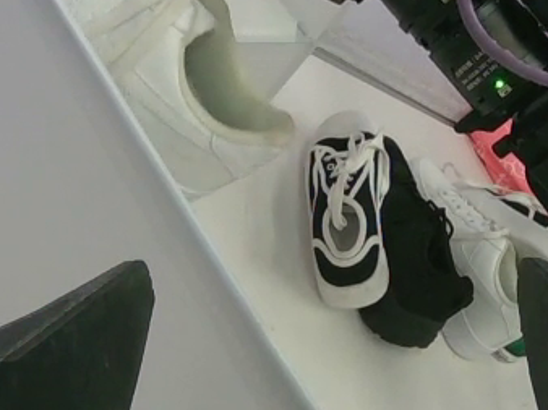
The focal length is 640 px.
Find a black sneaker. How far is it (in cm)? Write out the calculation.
Pixel: (347, 167)
Endpoints: (310, 210), (381, 210)
Apparent span = 381 - 310 = 71 px
Physical span: about 7.5 cm
Depth = focal length * physical span / apparent span = 640 * 7.5 / 71 = 67.6 cm
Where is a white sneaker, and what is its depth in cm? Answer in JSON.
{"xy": [495, 234], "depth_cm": 76.9}
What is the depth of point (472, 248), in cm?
76.1
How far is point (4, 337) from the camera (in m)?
0.098
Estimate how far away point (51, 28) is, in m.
0.209
